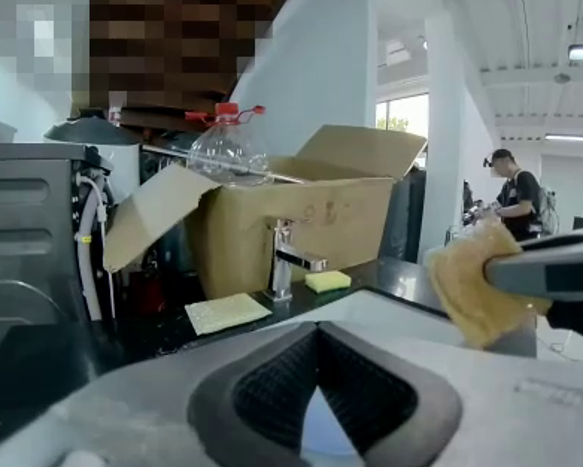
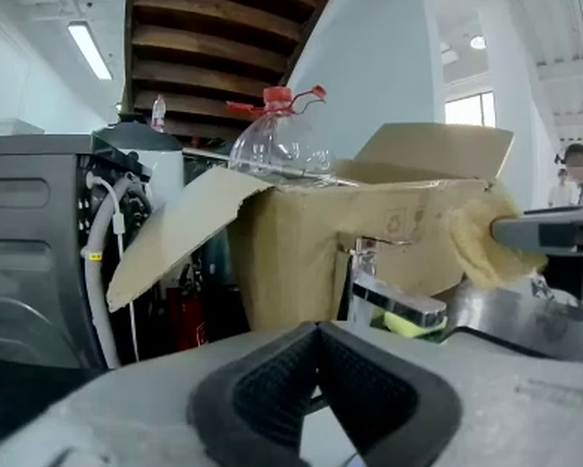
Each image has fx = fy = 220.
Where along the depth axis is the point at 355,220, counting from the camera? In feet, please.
1.0 feet
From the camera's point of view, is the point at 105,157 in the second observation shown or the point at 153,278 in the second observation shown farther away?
The point at 105,157 in the second observation shown
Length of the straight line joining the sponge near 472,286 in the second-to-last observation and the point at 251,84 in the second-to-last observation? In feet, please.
6.8 feet
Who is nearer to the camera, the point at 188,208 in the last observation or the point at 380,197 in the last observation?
The point at 380,197 in the last observation
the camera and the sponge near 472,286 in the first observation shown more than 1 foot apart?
No
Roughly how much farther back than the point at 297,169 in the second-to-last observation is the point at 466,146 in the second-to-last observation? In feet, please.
0.8 feet
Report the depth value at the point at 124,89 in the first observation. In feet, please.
4.8 feet
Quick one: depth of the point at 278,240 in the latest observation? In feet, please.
1.0 feet
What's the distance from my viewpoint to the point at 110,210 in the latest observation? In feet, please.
1.1 feet
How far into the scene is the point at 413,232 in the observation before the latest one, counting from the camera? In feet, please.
5.1 feet
